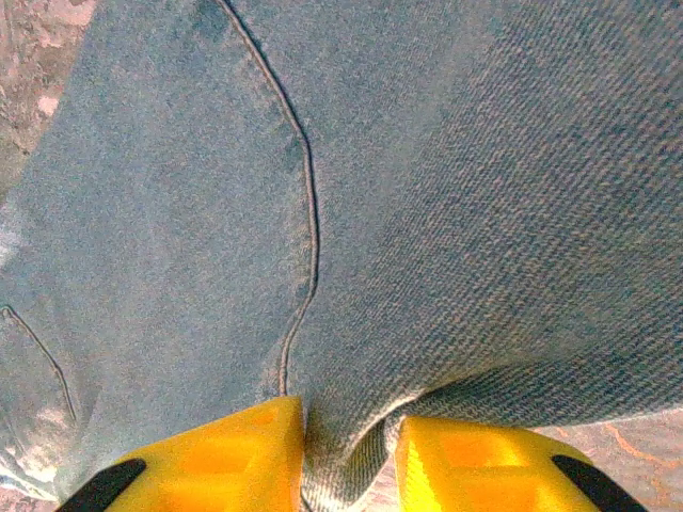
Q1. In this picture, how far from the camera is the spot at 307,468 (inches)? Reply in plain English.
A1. The spot at 307,468 lies at roughly 3.8 in from the camera.

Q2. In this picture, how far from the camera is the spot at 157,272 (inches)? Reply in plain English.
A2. The spot at 157,272 lies at roughly 9.5 in from the camera.

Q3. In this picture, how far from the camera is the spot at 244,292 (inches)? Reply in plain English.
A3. The spot at 244,292 lies at roughly 7.9 in from the camera.

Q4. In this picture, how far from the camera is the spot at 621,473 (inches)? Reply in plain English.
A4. The spot at 621,473 lies at roughly 5.0 in from the camera.

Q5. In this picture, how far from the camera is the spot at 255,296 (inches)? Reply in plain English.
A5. The spot at 255,296 lies at roughly 7.7 in from the camera.

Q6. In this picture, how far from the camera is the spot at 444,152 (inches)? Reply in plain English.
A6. The spot at 444,152 lies at roughly 4.4 in from the camera.

